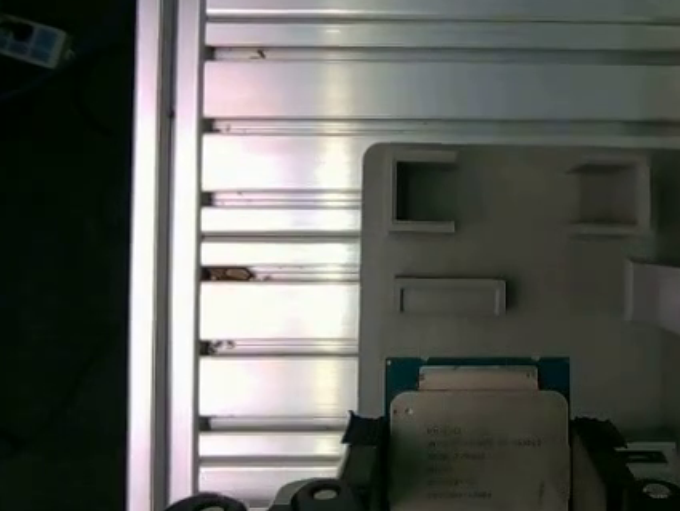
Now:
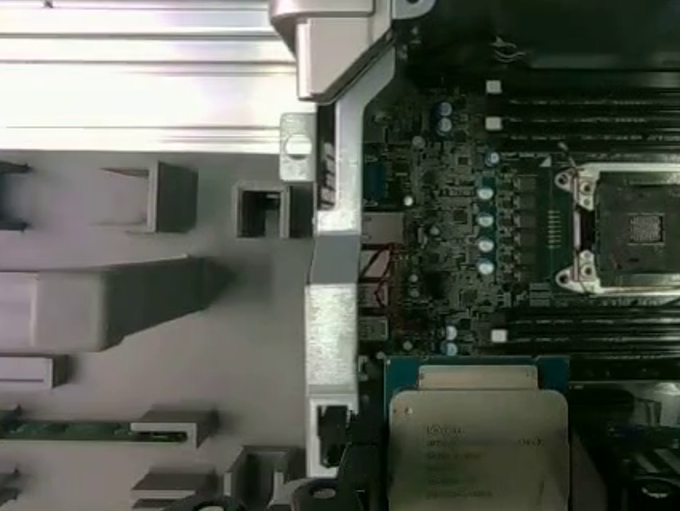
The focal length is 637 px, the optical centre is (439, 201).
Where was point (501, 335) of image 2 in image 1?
out of view
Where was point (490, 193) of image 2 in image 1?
out of view
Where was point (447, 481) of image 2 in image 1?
moved
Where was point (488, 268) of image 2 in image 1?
out of view
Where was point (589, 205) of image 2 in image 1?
out of view
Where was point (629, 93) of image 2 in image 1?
out of view
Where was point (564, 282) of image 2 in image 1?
out of view
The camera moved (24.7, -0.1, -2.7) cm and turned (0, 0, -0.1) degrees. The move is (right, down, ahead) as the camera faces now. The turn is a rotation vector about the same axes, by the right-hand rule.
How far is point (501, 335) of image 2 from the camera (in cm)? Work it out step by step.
Same point in image 1: out of view, so can't triangulate
Estimated depth ≈ 33.9 cm
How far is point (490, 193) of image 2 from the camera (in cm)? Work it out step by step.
Same point in image 1: out of view, so can't triangulate
Estimated depth ≈ 35.4 cm
